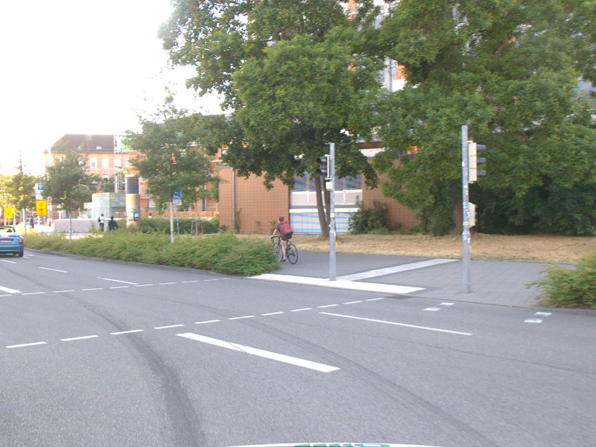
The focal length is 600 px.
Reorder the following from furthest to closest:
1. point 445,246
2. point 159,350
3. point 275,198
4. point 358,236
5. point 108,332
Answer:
point 275,198
point 358,236
point 445,246
point 108,332
point 159,350

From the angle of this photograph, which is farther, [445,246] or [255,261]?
[445,246]

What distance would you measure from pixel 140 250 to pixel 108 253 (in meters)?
2.90

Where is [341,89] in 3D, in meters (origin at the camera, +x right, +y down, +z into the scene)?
(1.56, -4.54, 21.35)

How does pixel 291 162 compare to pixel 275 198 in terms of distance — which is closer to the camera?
pixel 291 162

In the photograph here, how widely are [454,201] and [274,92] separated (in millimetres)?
10052

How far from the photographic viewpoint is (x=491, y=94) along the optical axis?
72.1 feet

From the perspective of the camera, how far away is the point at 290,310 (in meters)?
11.0

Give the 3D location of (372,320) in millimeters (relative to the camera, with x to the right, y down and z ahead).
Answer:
(1210, 1502, 9756)

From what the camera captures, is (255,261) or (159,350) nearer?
(159,350)

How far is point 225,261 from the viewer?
720 inches

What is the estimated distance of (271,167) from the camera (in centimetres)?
2873

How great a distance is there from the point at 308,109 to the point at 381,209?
60.0 ft

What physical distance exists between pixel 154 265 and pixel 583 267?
1522 centimetres

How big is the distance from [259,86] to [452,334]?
596 inches

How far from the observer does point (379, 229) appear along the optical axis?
36561 mm

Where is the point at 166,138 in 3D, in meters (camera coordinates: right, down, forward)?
(-4.75, -2.92, 21.79)

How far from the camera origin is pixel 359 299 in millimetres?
12343

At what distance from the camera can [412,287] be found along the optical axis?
14.0 meters

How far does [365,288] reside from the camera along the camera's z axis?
46.4ft

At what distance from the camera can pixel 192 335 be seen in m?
8.51

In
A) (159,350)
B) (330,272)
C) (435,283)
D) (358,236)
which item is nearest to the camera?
(159,350)

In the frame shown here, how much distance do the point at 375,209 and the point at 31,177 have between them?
75.5ft
